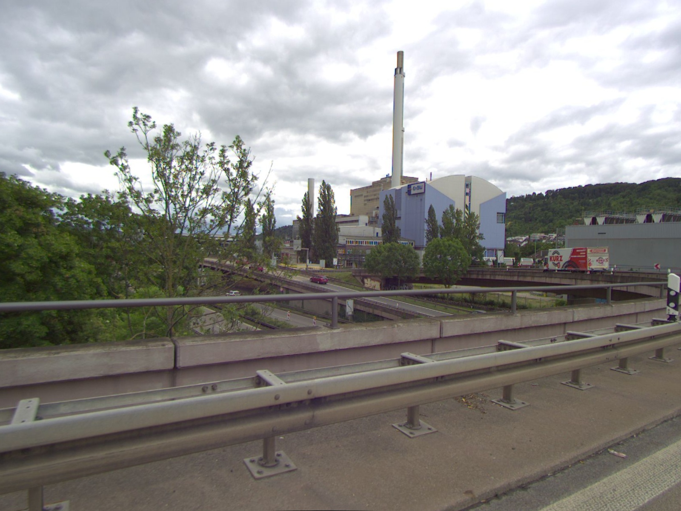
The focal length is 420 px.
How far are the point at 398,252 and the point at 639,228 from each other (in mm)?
48331

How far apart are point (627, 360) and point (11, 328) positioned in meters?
20.0

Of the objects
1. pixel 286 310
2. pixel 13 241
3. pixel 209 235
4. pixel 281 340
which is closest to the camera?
pixel 209 235

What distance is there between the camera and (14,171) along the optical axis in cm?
1794

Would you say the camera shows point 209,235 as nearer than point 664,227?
Yes

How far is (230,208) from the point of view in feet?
35.3

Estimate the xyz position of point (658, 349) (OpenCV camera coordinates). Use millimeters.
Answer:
(5196, 1485, 7029)

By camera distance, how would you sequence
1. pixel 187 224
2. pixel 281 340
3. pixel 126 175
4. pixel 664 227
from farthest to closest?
pixel 664 227 > pixel 281 340 > pixel 187 224 > pixel 126 175

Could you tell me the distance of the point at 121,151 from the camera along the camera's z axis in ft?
32.8

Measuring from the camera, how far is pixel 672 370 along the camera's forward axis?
19.3 ft

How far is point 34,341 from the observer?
16.7 meters

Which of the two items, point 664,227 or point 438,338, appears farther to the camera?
point 664,227

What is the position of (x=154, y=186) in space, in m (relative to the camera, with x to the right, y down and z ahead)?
(-4.81, -1.71, 10.69)

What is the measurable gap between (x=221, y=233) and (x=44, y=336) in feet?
42.5

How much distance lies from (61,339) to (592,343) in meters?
20.3

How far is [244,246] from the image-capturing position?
1124cm

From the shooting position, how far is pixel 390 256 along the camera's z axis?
2727 inches

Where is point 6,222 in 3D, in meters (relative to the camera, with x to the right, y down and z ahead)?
(-13.35, -1.26, 16.27)

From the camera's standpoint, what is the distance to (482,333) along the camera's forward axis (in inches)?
223

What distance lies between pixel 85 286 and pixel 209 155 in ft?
40.2

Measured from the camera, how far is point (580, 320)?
723cm

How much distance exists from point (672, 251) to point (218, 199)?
89.2 m

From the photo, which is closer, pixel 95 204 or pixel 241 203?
pixel 241 203
